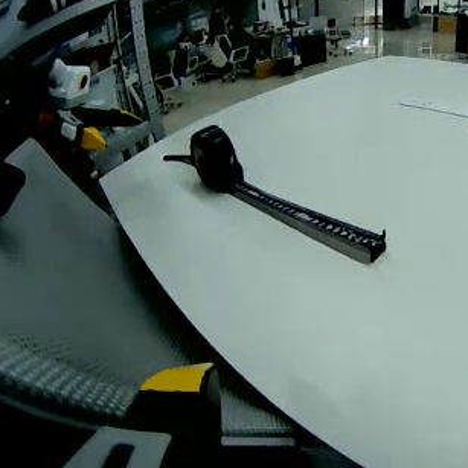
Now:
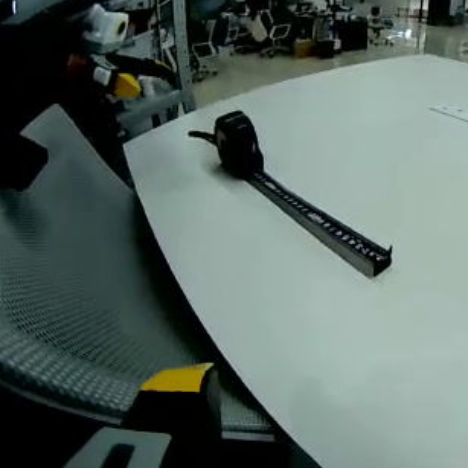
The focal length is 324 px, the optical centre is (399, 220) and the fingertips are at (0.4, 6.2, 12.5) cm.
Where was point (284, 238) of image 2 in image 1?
[272, 240]
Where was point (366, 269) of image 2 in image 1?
[361, 256]
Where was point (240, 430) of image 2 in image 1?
[255, 435]
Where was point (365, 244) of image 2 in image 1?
[357, 233]
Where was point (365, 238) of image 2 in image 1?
[356, 227]
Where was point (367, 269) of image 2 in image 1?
[363, 256]
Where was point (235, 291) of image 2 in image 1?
[230, 297]
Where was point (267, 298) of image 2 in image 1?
[264, 298]
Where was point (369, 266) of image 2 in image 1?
[365, 253]
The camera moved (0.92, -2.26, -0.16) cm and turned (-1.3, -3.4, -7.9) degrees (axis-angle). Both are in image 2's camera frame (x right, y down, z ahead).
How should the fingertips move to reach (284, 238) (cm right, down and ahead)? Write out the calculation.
Match in image 1: (272, 240)
Lens distortion: small
With the camera's turn undone = (272, 240) rotated by (1.3, 3.4, 7.9) degrees = (293, 216)
Shift in y = 216 − 238 = -22 px
Pixels from centre = 216 − 220 = -4 px
Depth = (focal length × move down − pixels from centre × move ahead) ÷ shift = (324 × (-2.26) − (-4) × (-0.16)) ÷ (-22) = (-732.24 − 0.64) ÷ (-22) = -732.88 ÷ (-22) = 33.3 cm
Right of the camera ≈ -12.4 cm
Down from the camera ≈ 1.9 cm
From the fingertips = (right, down, depth) − fingertips = (-12.4, 1.9, 33.3) − (0.4, 6.2, 12.5) = (-12.8, -4.3, 20.8) cm
Is that point where the fingertips would close? no
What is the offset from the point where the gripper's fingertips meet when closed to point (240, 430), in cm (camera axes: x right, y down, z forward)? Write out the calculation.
Match in image 1: (255, 435)
Lens distortion: too large to triangulate
Estimated depth ≈ 16.9 cm
Right of the camera ≈ -11.0 cm
Down from the camera ≈ 14.5 cm
From the fingertips = (right, down, depth) − fingertips = (-11.0, 14.5, 16.9) − (0.4, 6.2, 12.5) = (-11.4, 8.3, 4.4) cm
Is that point where the fingertips would close? no
